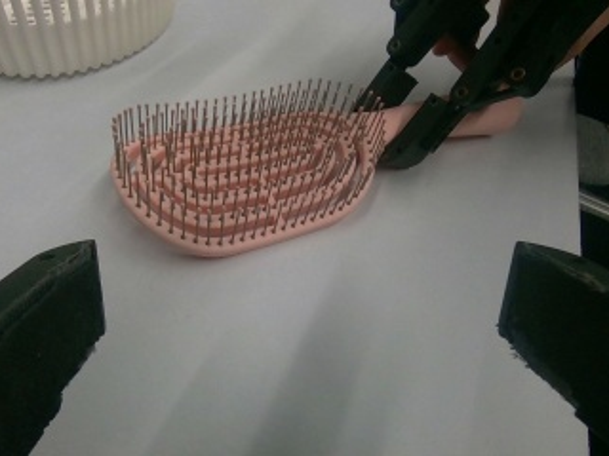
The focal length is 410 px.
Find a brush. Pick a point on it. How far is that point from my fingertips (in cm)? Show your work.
Where the fingertips would meet: pixel (299, 255), depth ≈ 11.4 cm
Brush: pixel (242, 175), depth ≈ 18.6 cm
Ahead = object depth − fingertip depth = 18.6 − 11.4 = 7.2 cm
Right of the fingertips ≈ -2.0 cm
Down from the fingertips ≈ -3.1 cm
Straight-line distance = √(ahead² + right² + down²) = √(7.2² + (-2.0)² + (-3.1)²) = 8.1 cm
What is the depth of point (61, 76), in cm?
22.3
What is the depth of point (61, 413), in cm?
12.8
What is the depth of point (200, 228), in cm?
16.5
